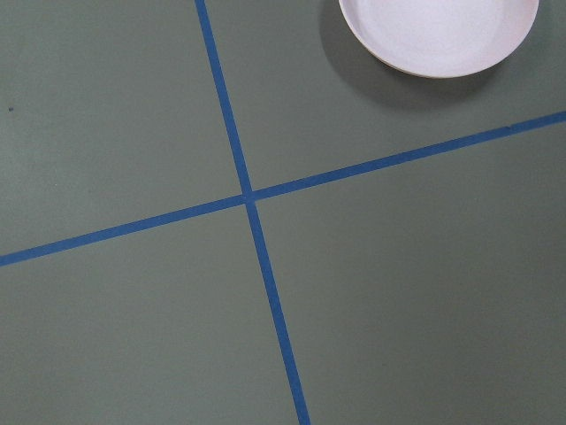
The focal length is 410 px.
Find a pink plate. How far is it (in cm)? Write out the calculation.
Pixel: (435, 39)
Endpoints: (358, 38), (523, 38)
Size in the image = 523 - 358 = 165 px
Actual size ≈ 15.7 cm
Distance from the camera = focal length × actual size / size in the image = 410 × 15.7 / 165 = 39.0 cm
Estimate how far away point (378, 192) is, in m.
0.400
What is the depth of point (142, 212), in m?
0.402
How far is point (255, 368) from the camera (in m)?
0.381
